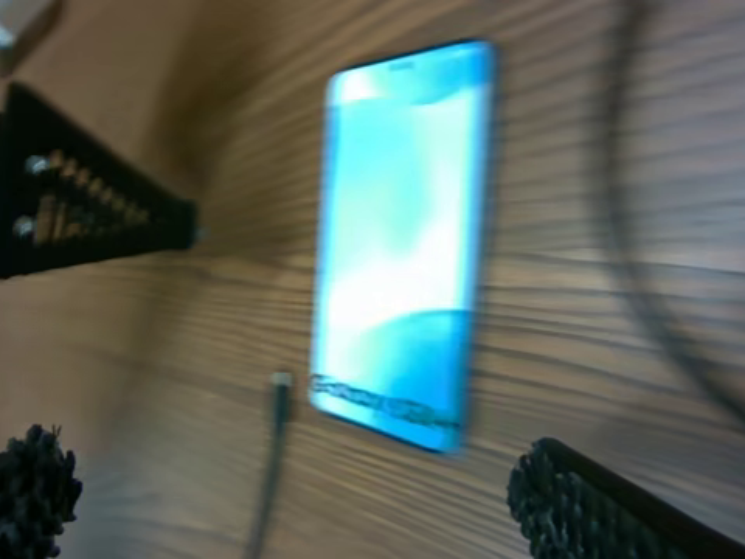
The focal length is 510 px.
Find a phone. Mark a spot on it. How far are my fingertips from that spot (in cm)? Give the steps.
Where the fingertips would meet: pixel (305, 462), depth ~ 9.5 cm
Phone: pixel (412, 100), depth ~ 20.1 cm
Forward = object depth - fingertip depth = 20.1 - 9.5 = 10.6 cm
Right of the fingertips ~ 4.3 cm
Down from the fingertips ~ -10.6 cm
Total distance = sqrt(forward**2 + right**2 + down**2) = sqrt(10.6**2 + 4.3**2 + (-10.6)**2) = 15.6 cm
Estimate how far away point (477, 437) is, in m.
0.188
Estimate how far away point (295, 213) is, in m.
0.252
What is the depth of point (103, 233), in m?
0.184
